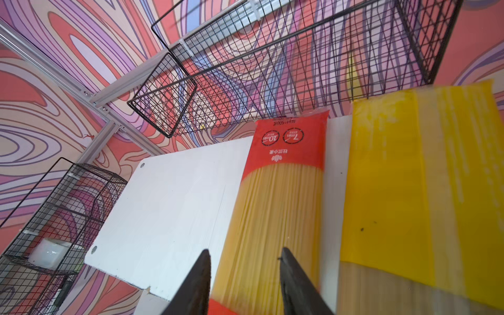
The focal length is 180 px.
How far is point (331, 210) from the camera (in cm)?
15.3
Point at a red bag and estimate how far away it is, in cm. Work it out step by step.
Location: (283, 191)
Opposite edges: (236, 201), (320, 222)
Size in the image = sqrt((320 - 236)^2 + (222 - 201)^2) = 87 px
Actual size ≈ 7.7 cm
Distance from the camera = focal length * actual size / size in the image = 180 * 7.7 / 87 = 15.9 cm
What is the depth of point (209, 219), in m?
0.214
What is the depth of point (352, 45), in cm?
30.5
